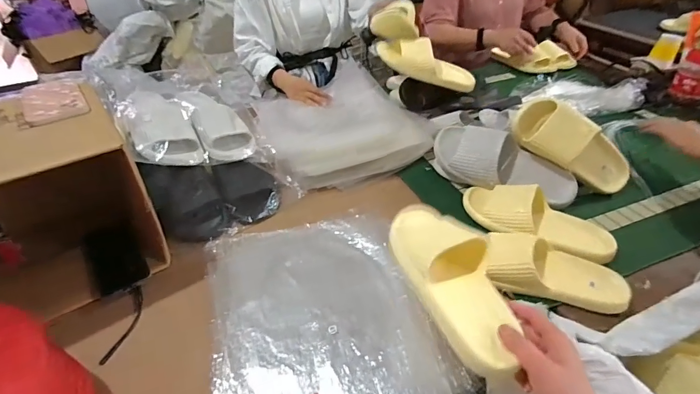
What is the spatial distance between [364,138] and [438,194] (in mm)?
214

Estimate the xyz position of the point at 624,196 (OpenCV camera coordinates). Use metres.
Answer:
(0.639, -0.001, 0.865)

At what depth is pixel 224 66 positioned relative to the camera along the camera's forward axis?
2.563 m

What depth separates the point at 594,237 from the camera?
66.8 centimetres

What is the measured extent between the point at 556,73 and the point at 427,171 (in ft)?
2.941

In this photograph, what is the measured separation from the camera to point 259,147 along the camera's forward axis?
808 millimetres

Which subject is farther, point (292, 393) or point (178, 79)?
point (178, 79)

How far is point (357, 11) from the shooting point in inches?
52.46

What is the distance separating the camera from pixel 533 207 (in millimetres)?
665

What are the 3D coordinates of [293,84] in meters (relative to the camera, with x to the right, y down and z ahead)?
(-0.180, -0.358, 1.182)

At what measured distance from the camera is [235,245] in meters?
0.700

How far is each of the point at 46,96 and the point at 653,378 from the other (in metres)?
1.026

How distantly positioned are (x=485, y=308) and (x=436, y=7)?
4.744ft

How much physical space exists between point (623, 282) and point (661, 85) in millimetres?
1028

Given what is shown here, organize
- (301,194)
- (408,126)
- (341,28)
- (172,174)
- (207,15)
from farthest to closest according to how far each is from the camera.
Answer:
(207,15) > (341,28) > (408,126) > (301,194) > (172,174)

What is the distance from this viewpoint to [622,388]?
1.277 feet

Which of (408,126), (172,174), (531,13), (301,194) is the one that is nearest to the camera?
(172,174)

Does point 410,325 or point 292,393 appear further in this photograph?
point 410,325

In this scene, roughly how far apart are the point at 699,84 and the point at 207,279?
149.8 centimetres

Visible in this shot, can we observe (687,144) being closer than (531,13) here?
Yes

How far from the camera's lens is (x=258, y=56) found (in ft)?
4.144

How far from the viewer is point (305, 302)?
60.2 centimetres

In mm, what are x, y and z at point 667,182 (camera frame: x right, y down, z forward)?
(793, -36, 931)
